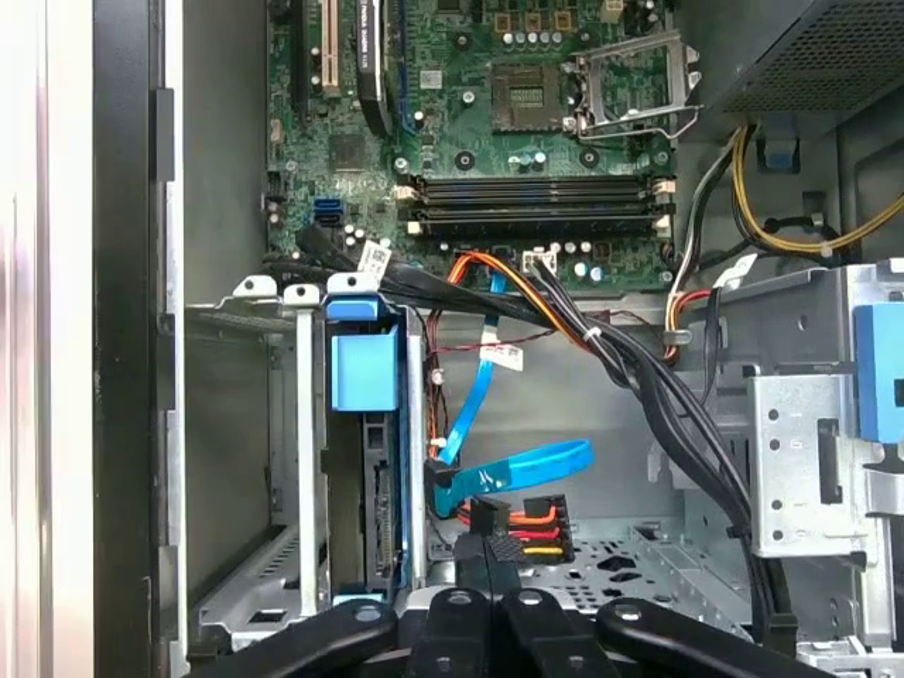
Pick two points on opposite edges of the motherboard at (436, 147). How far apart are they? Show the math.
Actual span ≈ 24.3 cm
Edges: (269, 147), (671, 147)
Span in pixels = 671 − 269 = 402 px
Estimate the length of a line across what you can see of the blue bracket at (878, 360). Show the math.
Actual span ≈ 4.4 cm
Edges: (878, 304), (878, 441)
Span in pixels = 441 − 304 = 137 px
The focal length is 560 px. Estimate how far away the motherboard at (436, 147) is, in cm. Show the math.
Distance = focal length × actual span ÷ span in pixels = 560 × 24.3 ÷ 402 = 33.9 cm
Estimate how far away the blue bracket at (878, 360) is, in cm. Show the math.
Distance = focal length × actual span ÷ span in pixels = 560 × 4.4 ÷ 137 = 18.0 cm
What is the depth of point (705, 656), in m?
0.095
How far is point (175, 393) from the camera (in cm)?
18.5
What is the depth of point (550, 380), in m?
0.352
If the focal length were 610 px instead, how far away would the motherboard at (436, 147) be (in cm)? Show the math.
Distance = focal length × actual span ÷ span in pixels = 610 × 24.3 ÷ 402 = 36.9 cm
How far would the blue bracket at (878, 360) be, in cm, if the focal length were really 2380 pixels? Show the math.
Distance = focal length × actual span ÷ span in pixels = 2380 × 4.4 ÷ 137 = 76.4 cm
